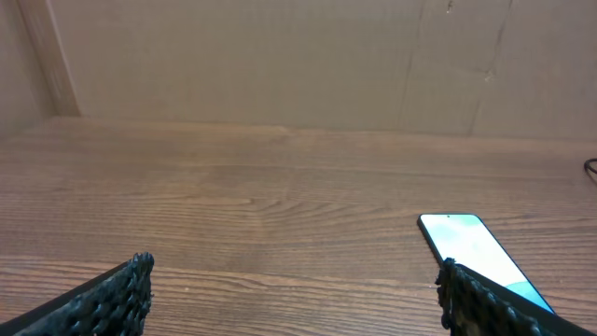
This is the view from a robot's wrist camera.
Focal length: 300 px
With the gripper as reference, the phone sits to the right.
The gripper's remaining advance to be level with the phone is 197 millimetres.
